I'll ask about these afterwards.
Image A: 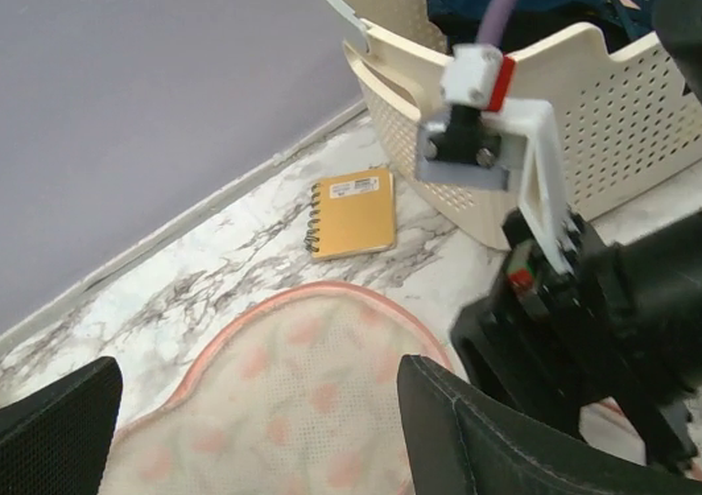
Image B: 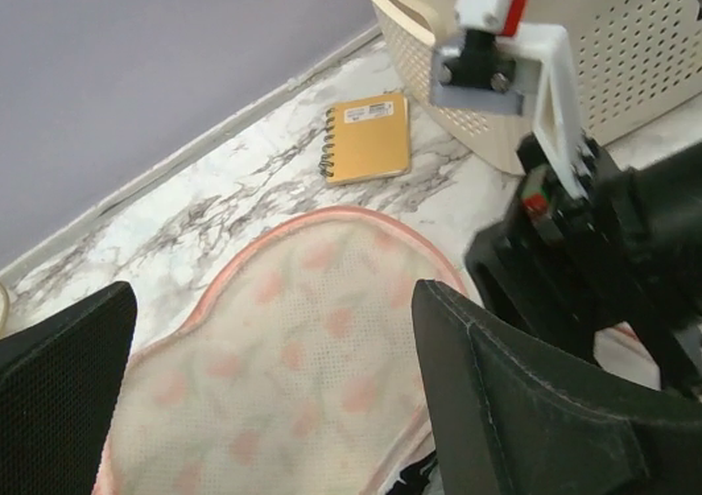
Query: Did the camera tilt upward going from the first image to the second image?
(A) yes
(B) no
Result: (B)
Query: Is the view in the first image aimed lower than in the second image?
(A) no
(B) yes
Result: (A)
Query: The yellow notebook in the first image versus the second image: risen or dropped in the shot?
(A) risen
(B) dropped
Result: (B)
